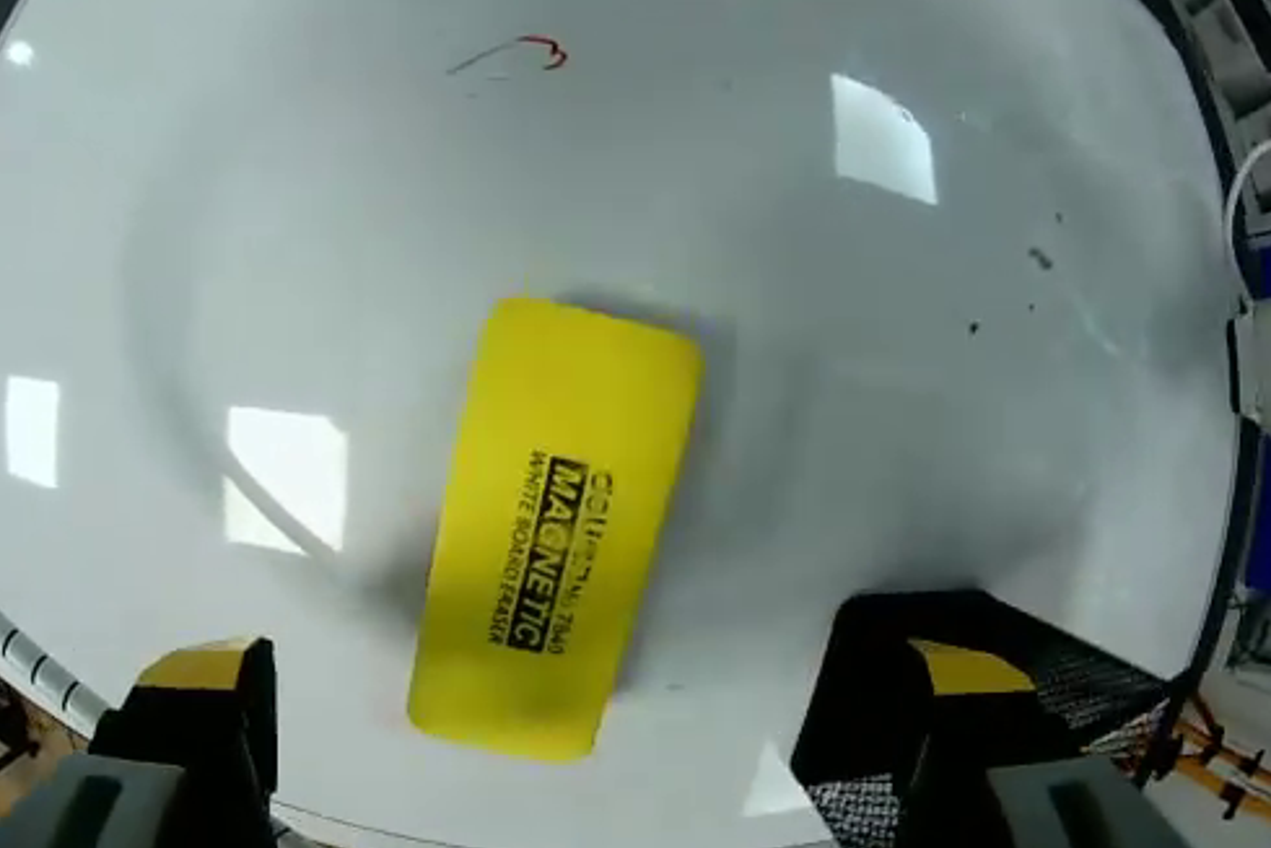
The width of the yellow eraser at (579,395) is 5 cm.
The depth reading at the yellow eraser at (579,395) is 12 cm.
